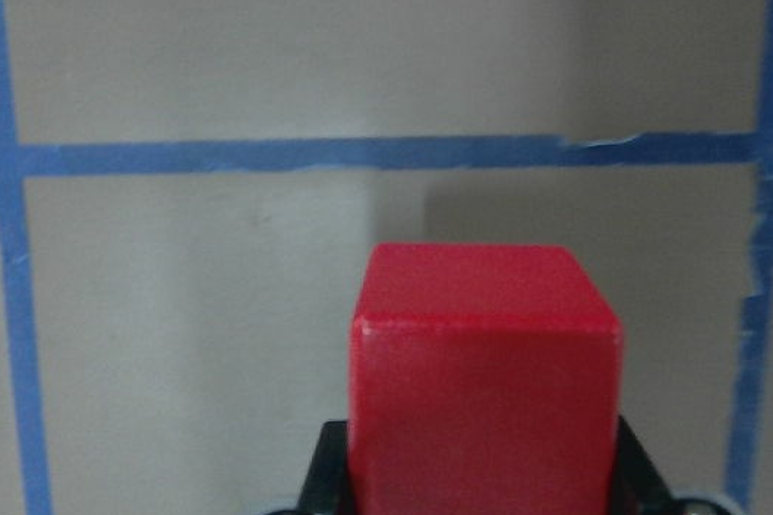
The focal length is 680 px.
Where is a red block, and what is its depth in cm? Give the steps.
Location: (486, 346)
Opposite edges: (351, 396), (617, 403)
Apparent size = sqrt((617 - 351)**2 + (403 - 396)**2) = 266 px
Physical size ~ 5.0 cm
Depth = focal length * physical size / apparent size = 680 * 5.0 / 266 = 12.8 cm
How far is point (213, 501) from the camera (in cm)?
23.6
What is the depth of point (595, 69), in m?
0.21
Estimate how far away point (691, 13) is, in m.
0.20
